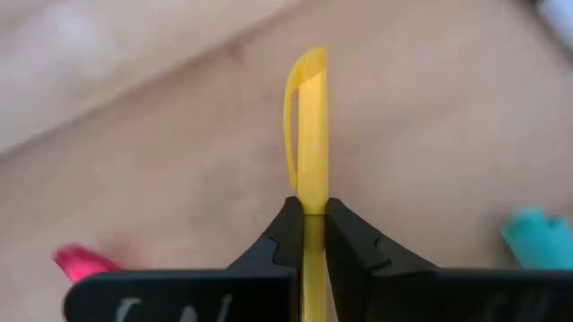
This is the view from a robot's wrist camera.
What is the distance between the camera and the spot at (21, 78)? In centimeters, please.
15 cm

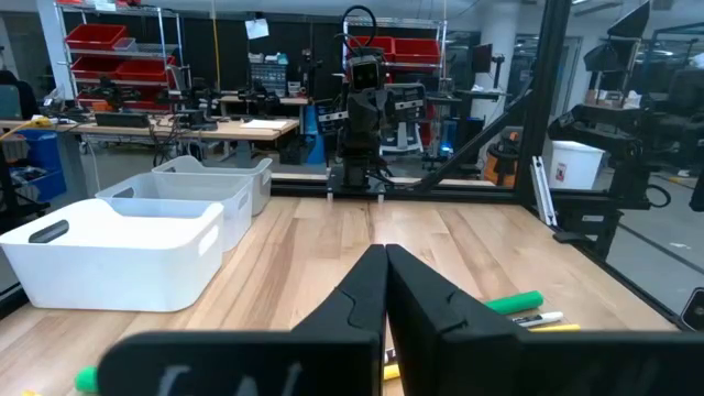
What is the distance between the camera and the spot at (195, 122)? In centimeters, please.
200 cm

